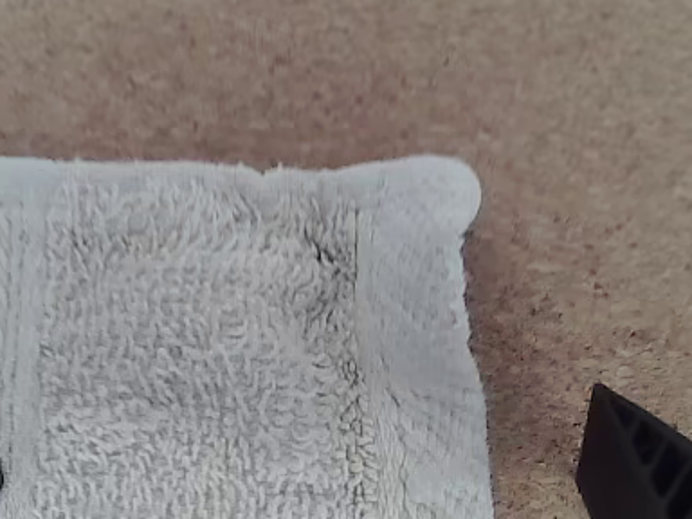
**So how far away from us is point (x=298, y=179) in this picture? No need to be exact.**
0.14 m

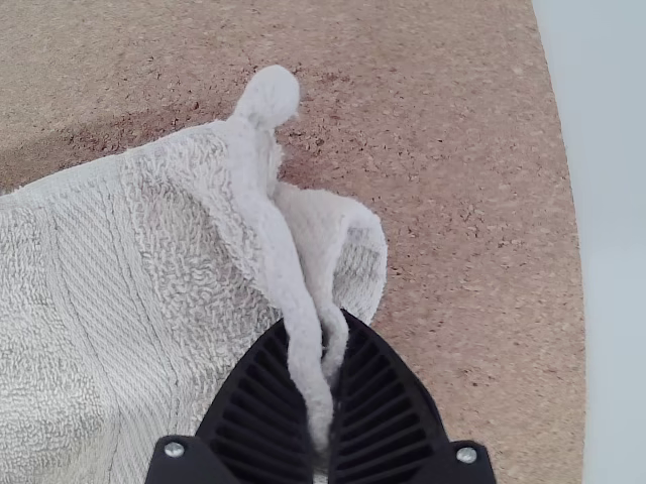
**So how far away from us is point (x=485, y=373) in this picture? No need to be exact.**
0.13 m

